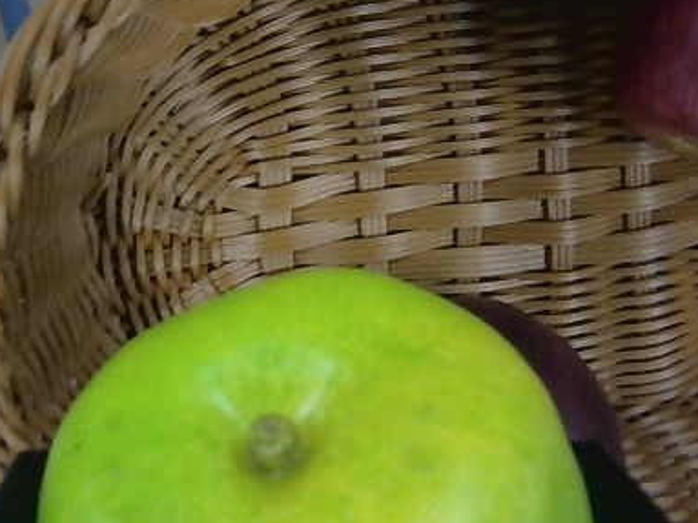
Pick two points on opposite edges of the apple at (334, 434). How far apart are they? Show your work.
Actual span ≈ 8.1 cm
Endpoints: (57, 434), (564, 434)
Span in the image = 564 - 57 = 507 px
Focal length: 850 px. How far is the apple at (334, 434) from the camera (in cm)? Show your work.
Distance = focal length * actual span / span in the image = 850 * 8.1 / 507 = 13.6 cm
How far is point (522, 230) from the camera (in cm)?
29.6
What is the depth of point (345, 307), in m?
0.14
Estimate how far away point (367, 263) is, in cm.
29.2
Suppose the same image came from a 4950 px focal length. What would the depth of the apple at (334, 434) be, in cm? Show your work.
Distance = focal length * actual span / span in the image = 4950 * 8.1 / 507 = 79.1 cm
